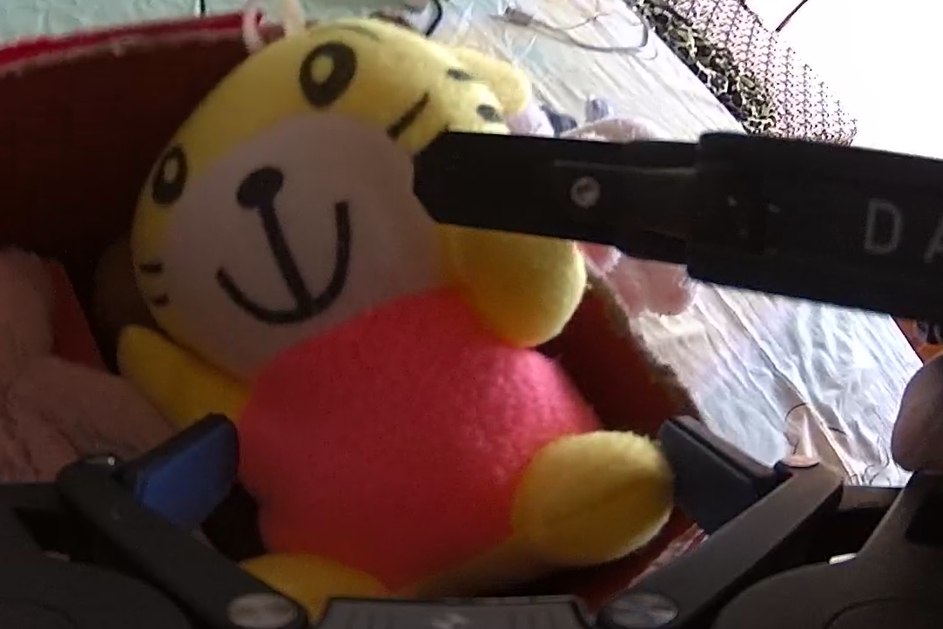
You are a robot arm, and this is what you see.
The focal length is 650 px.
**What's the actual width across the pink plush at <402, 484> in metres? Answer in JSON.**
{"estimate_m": 0.084}

